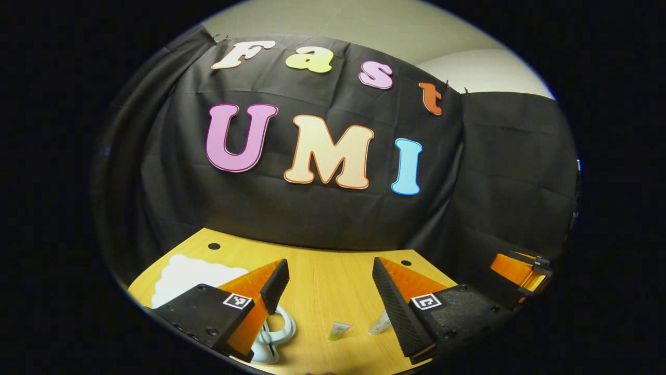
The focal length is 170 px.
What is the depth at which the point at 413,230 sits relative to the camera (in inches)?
33.00

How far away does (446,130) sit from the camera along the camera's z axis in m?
0.701

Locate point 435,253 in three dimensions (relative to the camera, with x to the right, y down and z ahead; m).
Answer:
(0.655, 0.461, 0.844)

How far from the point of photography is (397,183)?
74.9 cm

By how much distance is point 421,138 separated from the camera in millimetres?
720

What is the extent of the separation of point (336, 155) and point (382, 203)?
0.335 meters

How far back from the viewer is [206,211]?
65.5 cm

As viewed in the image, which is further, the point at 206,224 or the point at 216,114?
the point at 206,224

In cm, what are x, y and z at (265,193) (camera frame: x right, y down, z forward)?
(-28.7, 1.6, 67.3)

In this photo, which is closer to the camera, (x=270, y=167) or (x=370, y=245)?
(x=270, y=167)

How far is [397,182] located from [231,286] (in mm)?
778

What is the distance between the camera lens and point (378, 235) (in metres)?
0.806

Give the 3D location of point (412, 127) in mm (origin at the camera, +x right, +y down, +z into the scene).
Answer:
(400, -358, 713)

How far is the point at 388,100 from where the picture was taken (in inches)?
26.45

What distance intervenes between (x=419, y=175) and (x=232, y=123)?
91.4cm

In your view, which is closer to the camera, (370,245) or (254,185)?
(254,185)

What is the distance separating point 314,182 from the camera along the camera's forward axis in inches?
27.45

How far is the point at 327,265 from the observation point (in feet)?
2.276

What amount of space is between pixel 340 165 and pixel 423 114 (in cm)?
56.1

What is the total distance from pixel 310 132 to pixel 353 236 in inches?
22.91

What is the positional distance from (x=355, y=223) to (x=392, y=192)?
0.790ft
